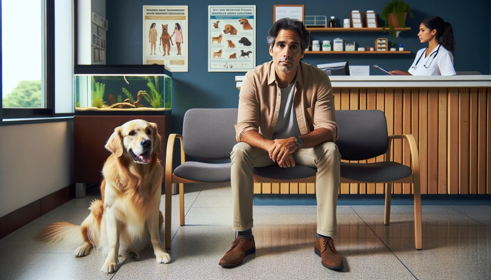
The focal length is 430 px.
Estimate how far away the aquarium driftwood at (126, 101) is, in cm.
419.5
